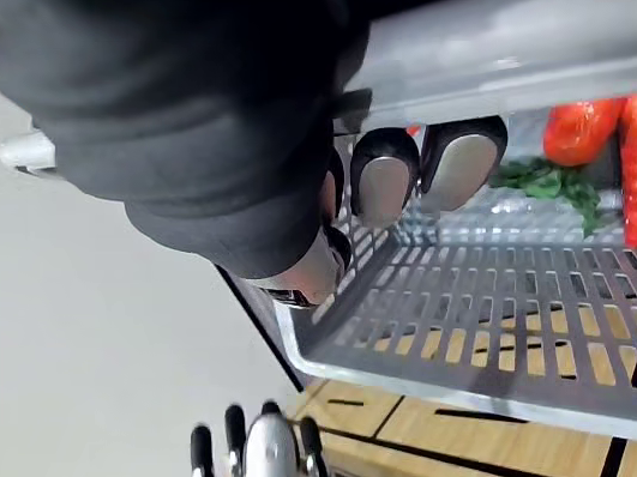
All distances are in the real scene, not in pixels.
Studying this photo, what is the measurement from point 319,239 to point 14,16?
6.5 cm

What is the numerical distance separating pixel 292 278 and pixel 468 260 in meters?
0.303

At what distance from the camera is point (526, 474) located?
478 mm

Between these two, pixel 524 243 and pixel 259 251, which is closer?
pixel 259 251

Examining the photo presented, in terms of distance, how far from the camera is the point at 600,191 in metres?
0.309

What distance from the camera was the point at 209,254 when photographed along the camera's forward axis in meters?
0.085

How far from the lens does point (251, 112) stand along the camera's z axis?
6.0 centimetres

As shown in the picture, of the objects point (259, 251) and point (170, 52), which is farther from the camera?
point (259, 251)

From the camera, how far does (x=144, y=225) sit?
0.278 ft

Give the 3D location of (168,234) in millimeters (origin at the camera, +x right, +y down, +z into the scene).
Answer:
(-35, -1, 84)

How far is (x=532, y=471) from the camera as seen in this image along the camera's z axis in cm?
47.6

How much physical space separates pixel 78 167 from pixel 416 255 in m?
0.349

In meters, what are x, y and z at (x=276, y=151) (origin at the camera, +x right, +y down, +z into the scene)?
(-0.008, -0.016, 0.068)

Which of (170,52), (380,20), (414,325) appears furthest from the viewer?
(414,325)

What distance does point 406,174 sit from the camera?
3.76 inches

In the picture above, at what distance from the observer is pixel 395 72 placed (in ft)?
0.237

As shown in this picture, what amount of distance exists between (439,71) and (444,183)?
0.102 feet

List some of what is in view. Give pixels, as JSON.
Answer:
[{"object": "carrots", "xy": [632, 144]}]
